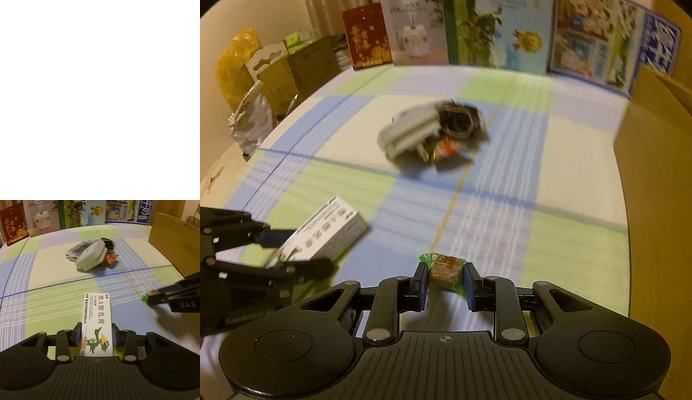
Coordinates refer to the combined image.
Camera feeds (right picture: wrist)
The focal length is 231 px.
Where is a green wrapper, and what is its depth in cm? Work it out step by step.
Position in the image: (446, 270)
Endpoints: (438, 286), (446, 255)
Size in the image = √((446 - 438)² + (286 - 255)²) = 32 px
Real size ≈ 2.1 cm
Depth = focal length × real size / size in the image = 231 × 2.1 / 32 = 15.2 cm
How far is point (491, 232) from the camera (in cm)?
19.4
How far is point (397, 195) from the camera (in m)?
0.227
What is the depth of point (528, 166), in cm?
23.4
